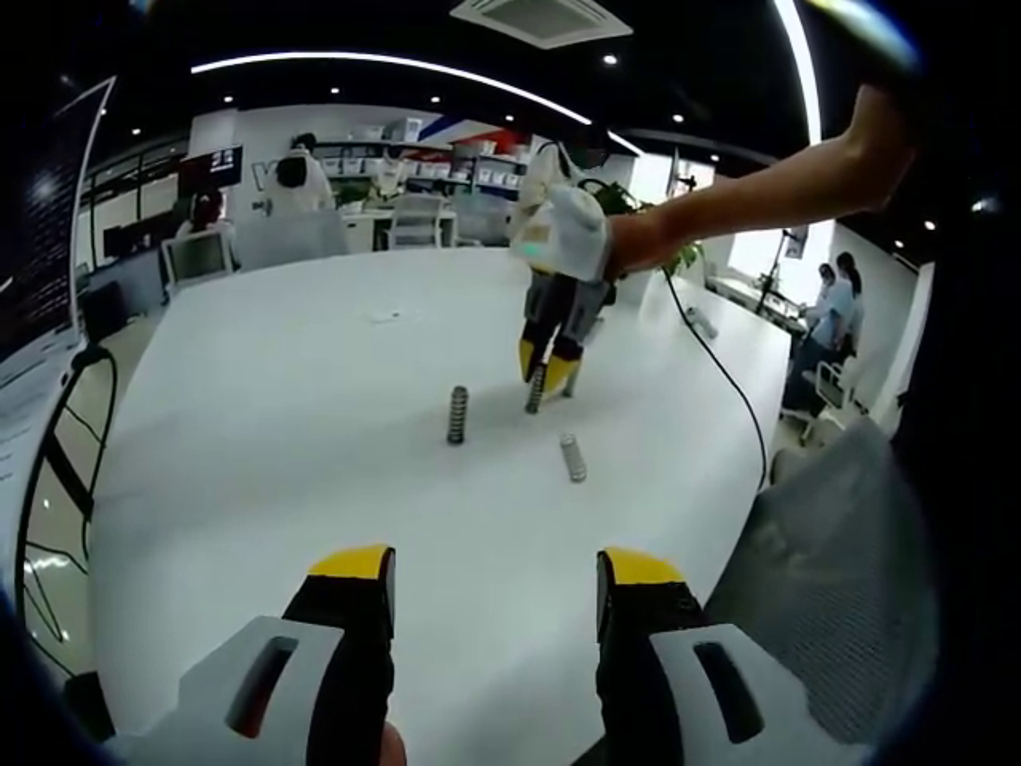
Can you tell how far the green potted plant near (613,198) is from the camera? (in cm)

78.3 cm

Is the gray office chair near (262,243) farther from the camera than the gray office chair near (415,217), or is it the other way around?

The gray office chair near (415,217)

